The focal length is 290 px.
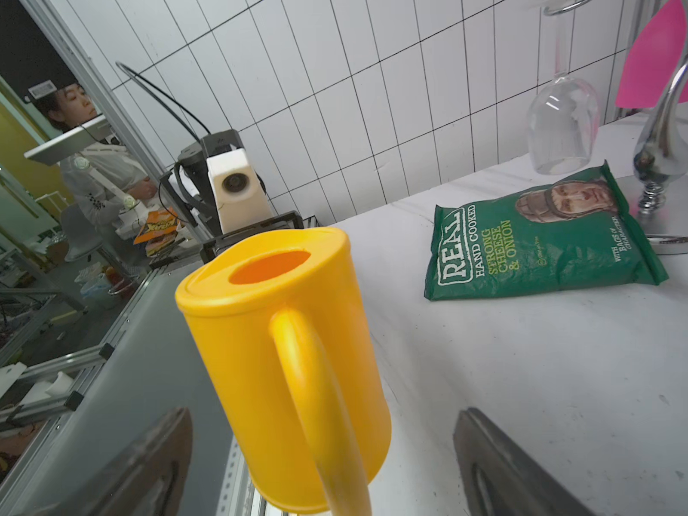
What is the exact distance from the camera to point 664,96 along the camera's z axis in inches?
13.41

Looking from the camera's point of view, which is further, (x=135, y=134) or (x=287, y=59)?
(x=135, y=134)

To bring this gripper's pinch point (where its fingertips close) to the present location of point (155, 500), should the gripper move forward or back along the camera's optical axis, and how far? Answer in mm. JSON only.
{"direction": "back", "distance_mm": 20}

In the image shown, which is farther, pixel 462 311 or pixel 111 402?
pixel 111 402

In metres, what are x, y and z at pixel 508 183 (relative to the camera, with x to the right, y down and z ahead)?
(0.326, -0.138, 0.600)

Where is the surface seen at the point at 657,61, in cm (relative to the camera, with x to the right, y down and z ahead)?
(35.9, -21.1, 36.0)

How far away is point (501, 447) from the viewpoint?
7.7 cm

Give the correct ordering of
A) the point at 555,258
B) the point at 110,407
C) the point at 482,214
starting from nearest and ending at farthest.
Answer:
the point at 555,258 → the point at 482,214 → the point at 110,407

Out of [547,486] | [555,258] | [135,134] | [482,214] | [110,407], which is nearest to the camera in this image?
[547,486]

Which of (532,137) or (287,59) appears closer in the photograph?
(532,137)

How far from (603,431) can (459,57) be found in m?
0.617

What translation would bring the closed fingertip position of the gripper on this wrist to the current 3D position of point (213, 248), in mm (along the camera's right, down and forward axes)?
(-115, -59, 163)

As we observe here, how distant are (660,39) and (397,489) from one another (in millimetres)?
543

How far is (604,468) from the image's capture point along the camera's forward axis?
0.262m

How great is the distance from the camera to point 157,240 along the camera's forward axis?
36.19 inches

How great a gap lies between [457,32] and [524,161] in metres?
0.279

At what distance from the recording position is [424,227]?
0.592 metres

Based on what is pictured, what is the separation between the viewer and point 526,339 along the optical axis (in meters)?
0.363

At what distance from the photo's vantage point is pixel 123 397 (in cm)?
52.5

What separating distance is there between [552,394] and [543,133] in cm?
28.1

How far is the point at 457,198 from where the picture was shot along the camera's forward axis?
62.4cm

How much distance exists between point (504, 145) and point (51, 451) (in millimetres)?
1104

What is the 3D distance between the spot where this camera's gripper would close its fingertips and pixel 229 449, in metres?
0.378

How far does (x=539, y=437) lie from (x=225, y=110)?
2.336 ft

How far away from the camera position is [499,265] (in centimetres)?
41.5

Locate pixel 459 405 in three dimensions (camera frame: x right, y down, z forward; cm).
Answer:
(12.8, 15.4, 33.3)

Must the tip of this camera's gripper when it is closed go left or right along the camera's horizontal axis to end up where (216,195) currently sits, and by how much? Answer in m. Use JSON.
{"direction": "left", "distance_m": 0.092}
